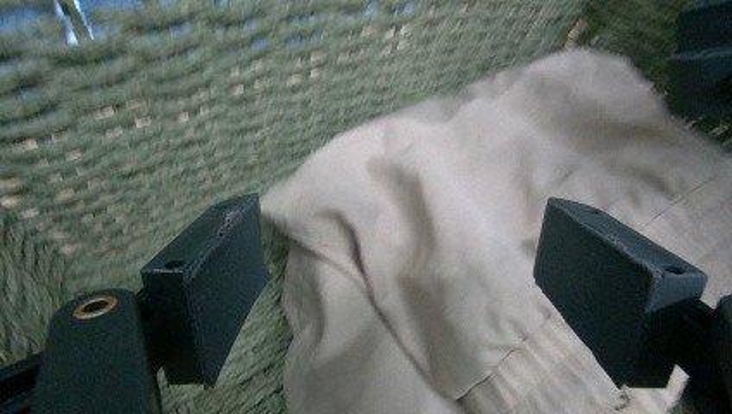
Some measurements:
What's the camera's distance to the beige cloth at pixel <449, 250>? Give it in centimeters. 15.1 centimeters
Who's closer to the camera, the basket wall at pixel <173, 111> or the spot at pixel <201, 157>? the basket wall at pixel <173, 111>
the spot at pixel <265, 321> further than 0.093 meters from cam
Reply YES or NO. YES
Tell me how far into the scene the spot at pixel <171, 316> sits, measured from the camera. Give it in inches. 2.6 inches
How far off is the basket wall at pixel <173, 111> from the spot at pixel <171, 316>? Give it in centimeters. 11.1 centimeters
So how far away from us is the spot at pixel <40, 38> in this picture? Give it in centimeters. 11.1 centimeters
